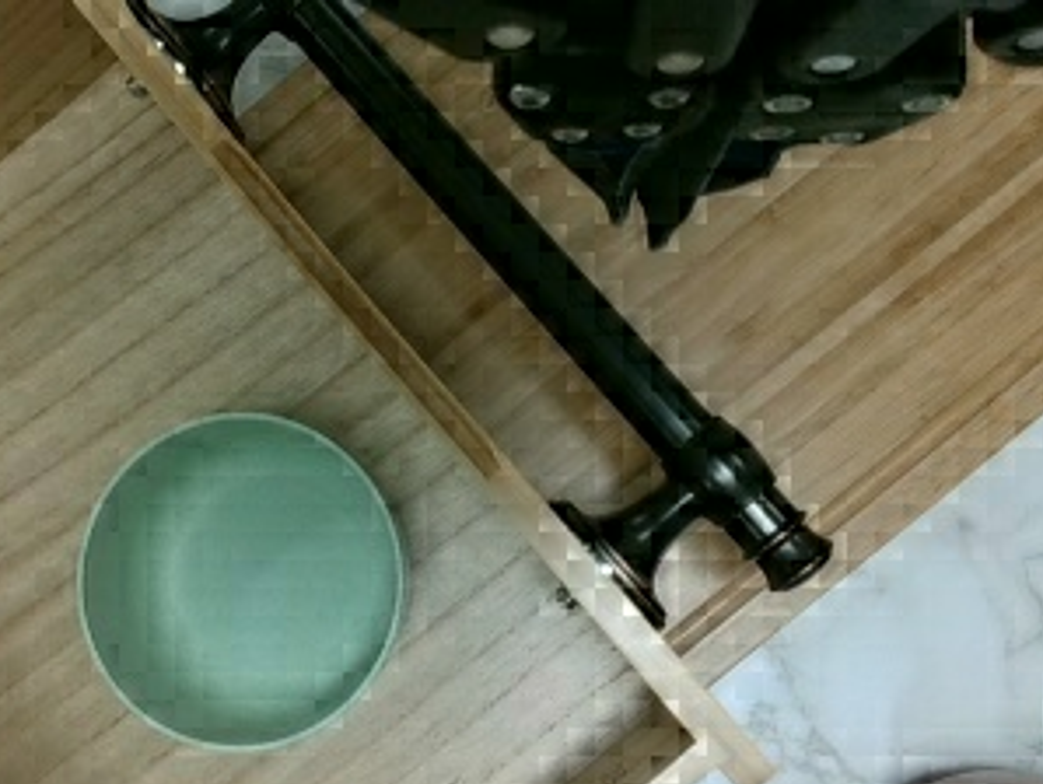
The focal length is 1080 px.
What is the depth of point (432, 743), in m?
0.397
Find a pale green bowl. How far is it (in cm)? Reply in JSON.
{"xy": [243, 582], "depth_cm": 40.4}
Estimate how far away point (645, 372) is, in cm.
35.1
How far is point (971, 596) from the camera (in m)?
0.409
